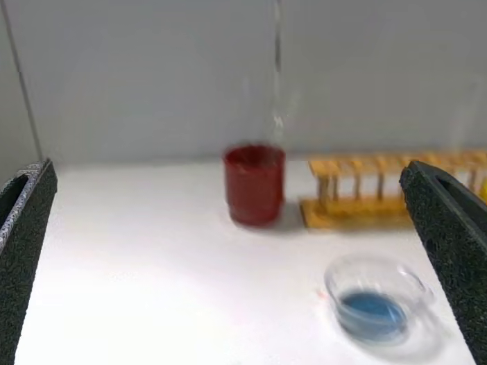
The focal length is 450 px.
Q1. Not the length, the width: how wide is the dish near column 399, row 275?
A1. approx. 9.7 cm

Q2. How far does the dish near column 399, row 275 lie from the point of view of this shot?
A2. approx. 46.7 cm

